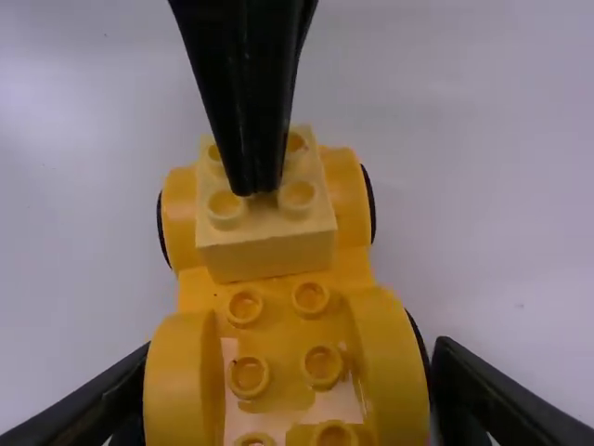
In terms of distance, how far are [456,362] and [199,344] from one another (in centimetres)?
5.6

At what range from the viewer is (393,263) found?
0.120 metres

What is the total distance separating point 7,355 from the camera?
4.24 inches

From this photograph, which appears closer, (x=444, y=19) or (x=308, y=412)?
(x=308, y=412)

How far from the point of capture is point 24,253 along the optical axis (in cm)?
12.8

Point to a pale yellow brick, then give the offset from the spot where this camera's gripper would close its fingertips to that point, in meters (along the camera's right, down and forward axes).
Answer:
(264,246), offset (-0.009, -0.030, -0.011)

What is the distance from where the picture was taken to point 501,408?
0.207 feet

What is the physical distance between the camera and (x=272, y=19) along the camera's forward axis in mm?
61

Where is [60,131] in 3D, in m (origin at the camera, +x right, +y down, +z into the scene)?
(-0.108, -0.044, 0.165)

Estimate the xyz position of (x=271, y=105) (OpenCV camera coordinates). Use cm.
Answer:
(-0.5, -2.3, 6.9)

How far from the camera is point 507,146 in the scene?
0.148m

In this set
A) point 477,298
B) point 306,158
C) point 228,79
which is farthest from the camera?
point 477,298

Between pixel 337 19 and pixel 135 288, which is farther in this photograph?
pixel 337 19

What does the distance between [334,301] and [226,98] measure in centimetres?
5.2

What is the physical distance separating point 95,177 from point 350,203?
109 mm

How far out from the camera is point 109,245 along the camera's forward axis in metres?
0.128

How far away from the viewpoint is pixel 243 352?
83 millimetres

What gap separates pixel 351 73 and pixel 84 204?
134 mm
